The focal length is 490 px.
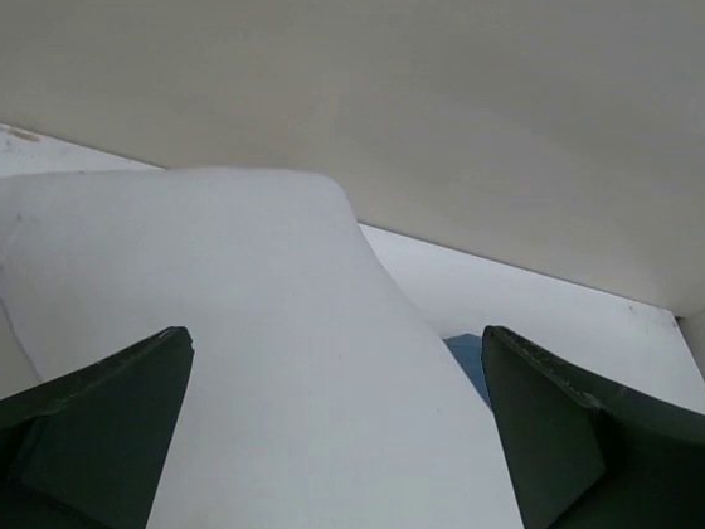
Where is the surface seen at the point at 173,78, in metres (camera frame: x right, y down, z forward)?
(-0.185, -0.191, 0.511)

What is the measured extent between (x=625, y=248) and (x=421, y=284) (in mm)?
329

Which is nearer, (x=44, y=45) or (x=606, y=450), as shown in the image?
(x=606, y=450)

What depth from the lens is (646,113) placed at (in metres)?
0.551

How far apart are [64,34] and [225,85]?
15.3 cm

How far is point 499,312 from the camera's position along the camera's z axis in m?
0.703

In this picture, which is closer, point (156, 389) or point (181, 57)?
point (156, 389)

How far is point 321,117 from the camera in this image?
21.73 inches

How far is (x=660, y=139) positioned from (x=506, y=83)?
212 mm

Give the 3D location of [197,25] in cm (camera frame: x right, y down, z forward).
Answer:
(-14.7, -22.5, 47.0)

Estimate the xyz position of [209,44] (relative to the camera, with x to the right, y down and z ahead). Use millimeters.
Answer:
(-139, -213, 484)

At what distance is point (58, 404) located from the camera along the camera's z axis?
3.41 inches

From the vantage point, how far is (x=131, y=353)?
0.119m

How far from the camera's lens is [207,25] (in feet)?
1.541

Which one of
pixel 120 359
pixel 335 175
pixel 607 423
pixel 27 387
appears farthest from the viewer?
pixel 335 175

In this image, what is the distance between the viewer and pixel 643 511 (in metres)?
0.068

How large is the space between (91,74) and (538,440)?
0.556 metres

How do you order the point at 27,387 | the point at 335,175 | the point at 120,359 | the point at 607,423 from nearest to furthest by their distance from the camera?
the point at 607,423 → the point at 120,359 → the point at 27,387 → the point at 335,175

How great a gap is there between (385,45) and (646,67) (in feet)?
0.884

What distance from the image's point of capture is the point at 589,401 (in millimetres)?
86

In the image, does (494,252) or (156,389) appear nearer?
(156,389)

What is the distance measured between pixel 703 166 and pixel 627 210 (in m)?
0.099

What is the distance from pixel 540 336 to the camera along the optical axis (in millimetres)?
709
